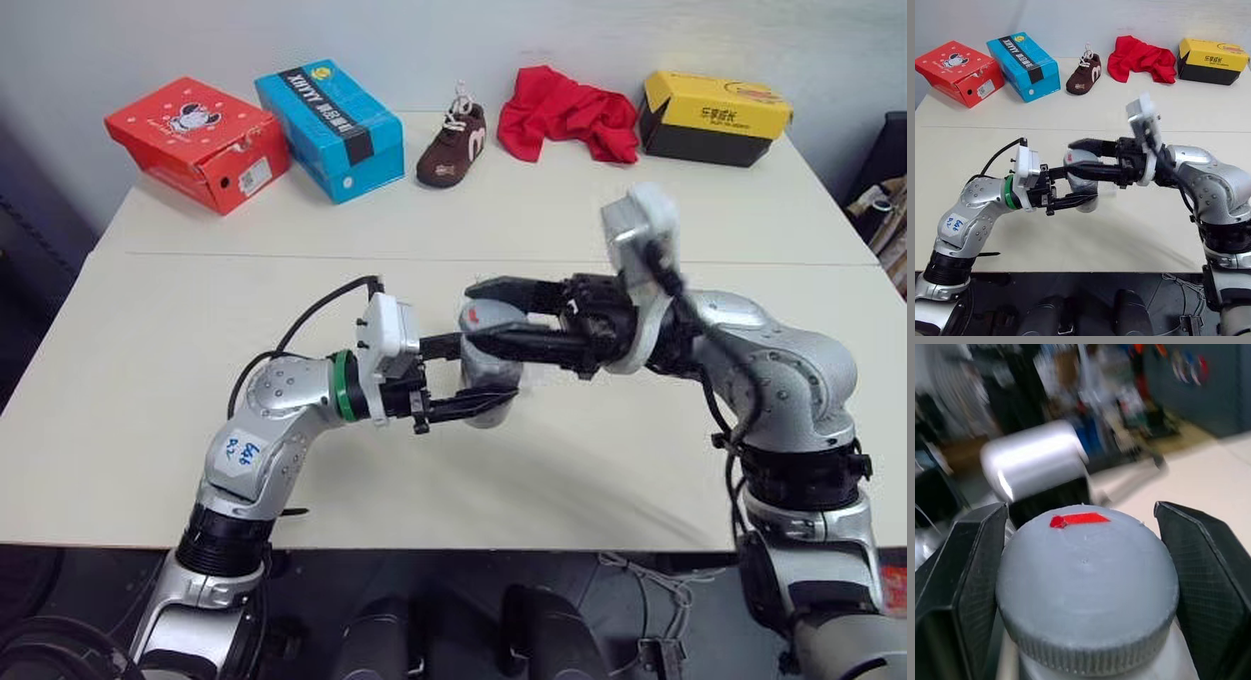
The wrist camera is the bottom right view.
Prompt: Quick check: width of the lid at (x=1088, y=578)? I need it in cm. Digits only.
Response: 4.3

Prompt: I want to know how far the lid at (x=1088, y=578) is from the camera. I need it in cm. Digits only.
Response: 7.5

